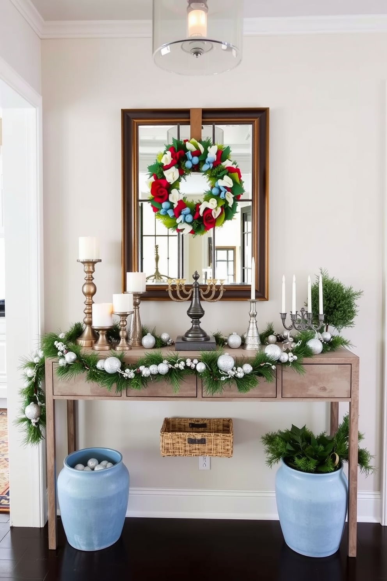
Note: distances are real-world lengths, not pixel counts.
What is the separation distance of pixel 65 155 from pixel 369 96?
1646 mm

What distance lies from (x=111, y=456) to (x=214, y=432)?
552mm

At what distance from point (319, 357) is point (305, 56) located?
1.57 metres

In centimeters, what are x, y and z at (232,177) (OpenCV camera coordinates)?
(19, -56, 209)

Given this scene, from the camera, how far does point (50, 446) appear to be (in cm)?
204

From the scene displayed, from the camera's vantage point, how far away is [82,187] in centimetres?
233

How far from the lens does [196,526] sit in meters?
2.26

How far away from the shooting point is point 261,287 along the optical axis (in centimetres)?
229

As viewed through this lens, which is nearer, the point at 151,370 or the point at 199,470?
the point at 151,370

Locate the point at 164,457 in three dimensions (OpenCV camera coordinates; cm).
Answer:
(-16, 93, 238)

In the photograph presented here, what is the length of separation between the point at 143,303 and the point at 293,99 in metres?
1.35

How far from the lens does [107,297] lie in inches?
93.4

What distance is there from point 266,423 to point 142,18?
2.24m

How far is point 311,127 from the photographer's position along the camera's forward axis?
2.26m

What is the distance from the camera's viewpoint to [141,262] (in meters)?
2.32

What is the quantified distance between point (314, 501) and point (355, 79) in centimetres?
210

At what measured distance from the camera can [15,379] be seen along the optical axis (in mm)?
2268

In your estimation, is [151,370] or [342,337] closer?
[151,370]

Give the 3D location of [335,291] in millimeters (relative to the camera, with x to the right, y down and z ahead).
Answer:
(713, 5, 2135)

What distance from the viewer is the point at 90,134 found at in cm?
231
